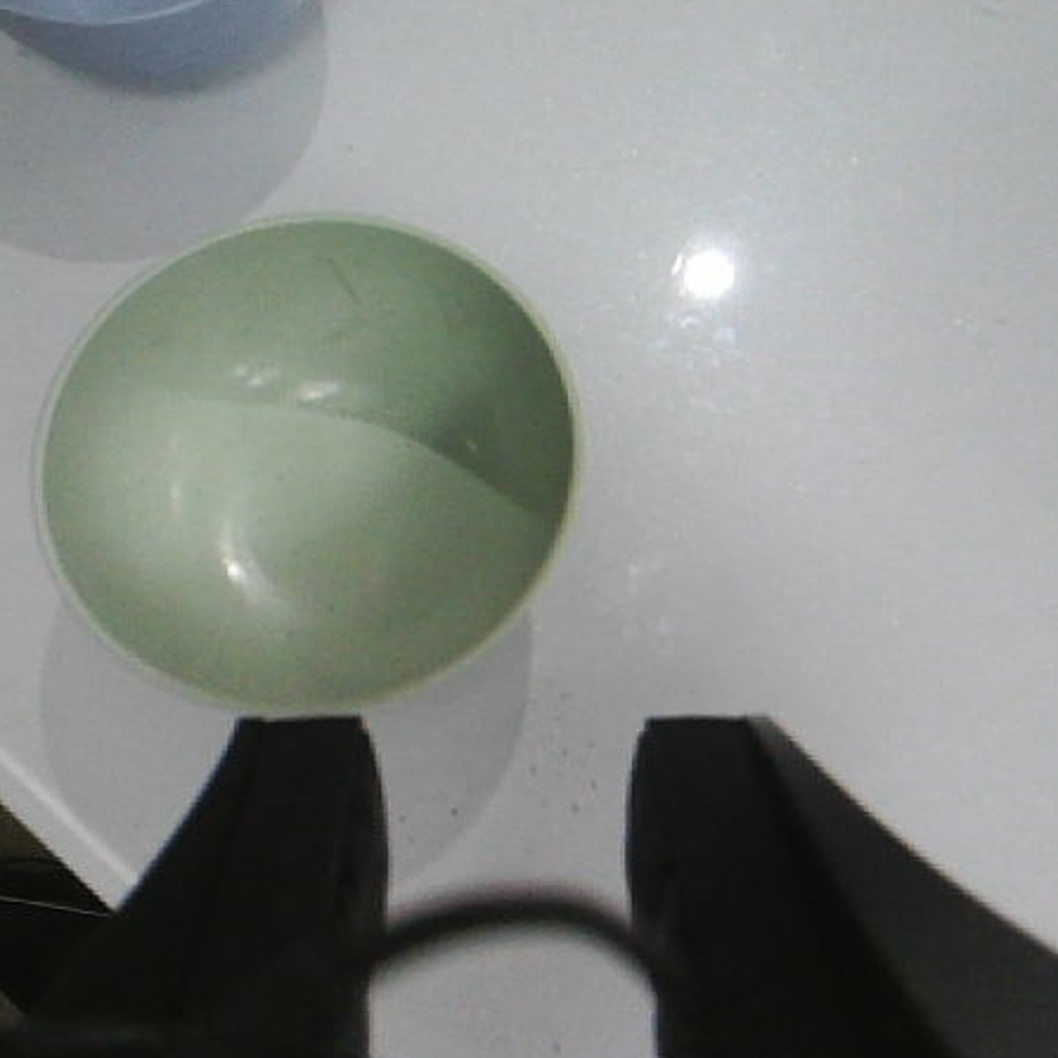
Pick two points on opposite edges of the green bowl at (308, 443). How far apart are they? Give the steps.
Actual size ≈ 12.8 cm
Edge pixels: (39, 463), (573, 463)
Size in pixels = 573 - 39 = 534 px
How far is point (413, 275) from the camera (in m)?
0.304
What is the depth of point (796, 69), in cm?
39.2
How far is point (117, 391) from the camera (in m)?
0.300
